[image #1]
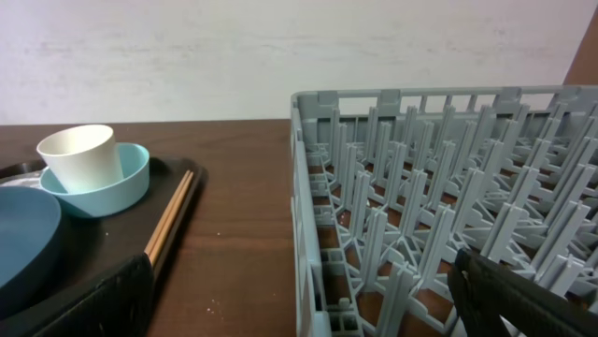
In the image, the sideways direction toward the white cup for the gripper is left.
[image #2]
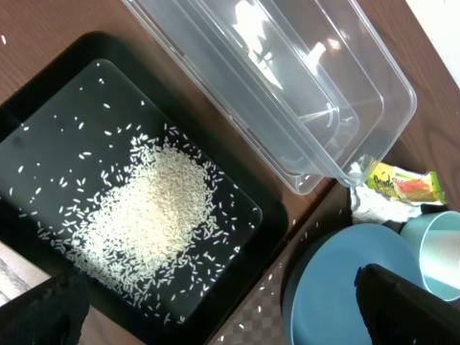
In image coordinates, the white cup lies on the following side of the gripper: right.
